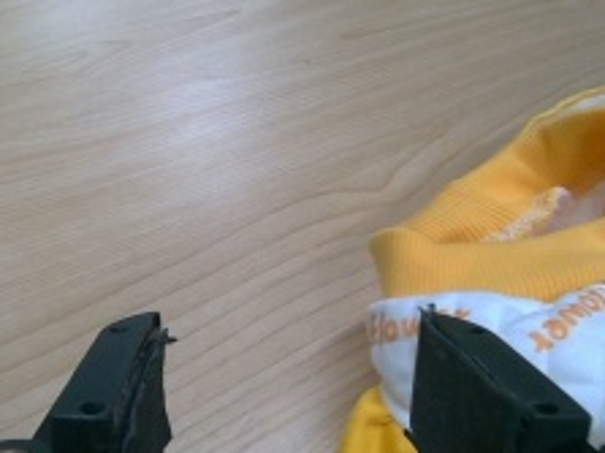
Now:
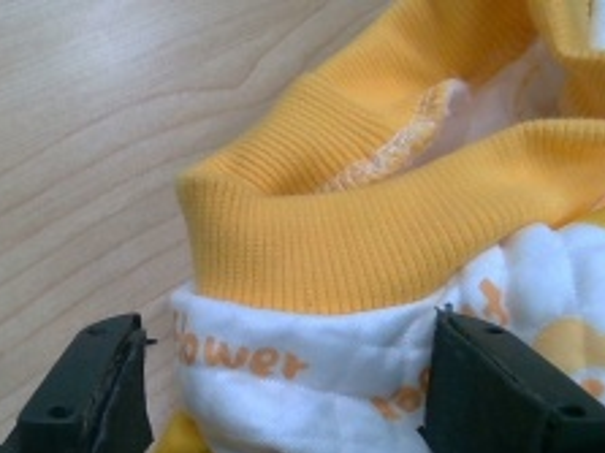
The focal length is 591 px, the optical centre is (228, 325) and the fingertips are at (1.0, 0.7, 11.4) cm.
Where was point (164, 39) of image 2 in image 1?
[325, 153]
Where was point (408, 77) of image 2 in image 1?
[526, 185]
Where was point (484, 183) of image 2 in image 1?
[590, 248]
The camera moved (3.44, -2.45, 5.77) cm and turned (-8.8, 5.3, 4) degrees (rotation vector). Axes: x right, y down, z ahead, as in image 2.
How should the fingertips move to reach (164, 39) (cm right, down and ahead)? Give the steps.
Match in image 1: (325, 153)
Lens distortion: small
Corrected for the turn = (325, 153) rotated by (8.8, -5.3, -4) degrees = (258, 47)
Shift in x = 258 − 164 = 94 px
Pixels from centre = 258 − 228 = 30 px
Depth = (focal length × move right − pixels from centre × move ahead) ÷ shift = (591 × 3.44 − 30 × 5.77) ÷ 94 = (2033.04 − 173.1) ÷ 94 = 1859.94 ÷ 94 = 19.8 cm
Right of the camera = (x − centre x) × depth ÷ focal length = (164 − 228) × 19.8 ÷ 591 = -2.1 cm
Down from the camera = (y − centre y) × depth ÷ focal length = (39 − 325) × 19.8 ÷ 591 = -9.6 cm
Offset = (right, down, depth) − fingertips = (-2.1, -9.6, 19.8) − (1.0, 0.7, 11.4) = (-3.1, -10.3, 8.4) cm
Would the fingertips close on that exact spot? no
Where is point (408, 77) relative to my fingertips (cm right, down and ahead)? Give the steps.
Match in image 1: (526, 185)
Lens distortion: small
Corrected for the turn = (526, 185) rotated by (8.8, -5.3, -4) degrees = (460, 74)
Shift in x = 460 − 408 = 52 px
Pixels from centre = 460 − 228 = 232 px
Depth = (focal length × move right − pixels from centre × move ahead) ÷ shift = (591 × 3.44 − 232 × 5.77) ÷ 52 = (2033.04 − 1338.64) ÷ 52 = 694.4 ÷ 52 = 13.4 cm
Right of the camera = (x − centre x) × depth ÷ focal length = (408 − 228) × 13.4 ÷ 591 = 4.1 cm
Down from the camera = (y − centre y) × depth ÷ focal length = (77 − 325) × 13.4 ÷ 591 = -5.6 cm
Offset = (right, down, depth) − fingertips = (4.1, -5.6, 13.4) − (1.0, 0.7, 11.4) = (3.1, -6.3, 2.0) cm
Would the fingertips close on that exact spot? no
